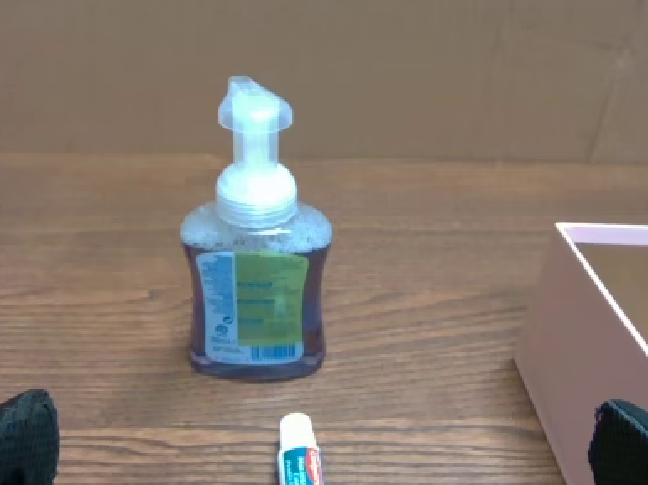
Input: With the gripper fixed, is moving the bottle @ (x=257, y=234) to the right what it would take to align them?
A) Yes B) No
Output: A) Yes
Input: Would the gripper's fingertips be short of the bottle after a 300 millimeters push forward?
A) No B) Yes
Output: A) No
